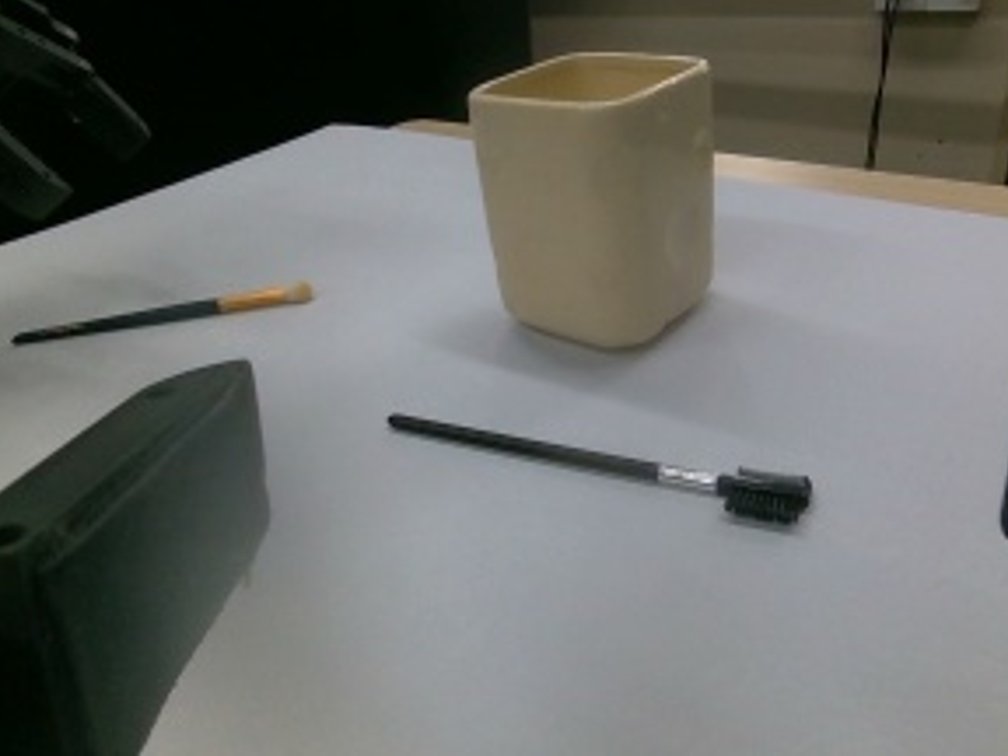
**Question:** How wide is the cream square cup from the gripper's point of view (m)? Just the number.
**Answer:** 0.097

**Question:** From the camera, how far is the cream square cup (m)? Just the number.
**Answer:** 0.276

**Question:** Find the depth of the brush at (761, 495). In m, please. Just the number.
**Answer:** 0.245

